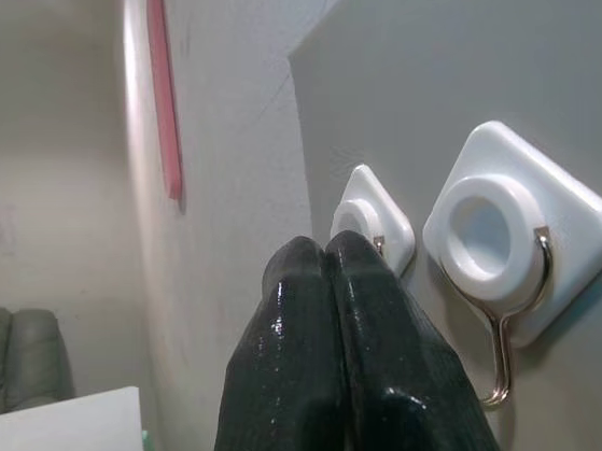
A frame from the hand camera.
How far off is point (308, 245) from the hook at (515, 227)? Close to 4.4 cm.
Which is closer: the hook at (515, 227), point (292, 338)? Point (292, 338) is closer.
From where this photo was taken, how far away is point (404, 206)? Maybe 13.9 cm.
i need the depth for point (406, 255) The depth is 13.4 cm.
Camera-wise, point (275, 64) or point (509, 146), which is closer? Looks like point (509, 146).
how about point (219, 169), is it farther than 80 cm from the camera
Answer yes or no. no
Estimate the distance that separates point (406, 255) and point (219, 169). Somewhere around 26.6 cm.
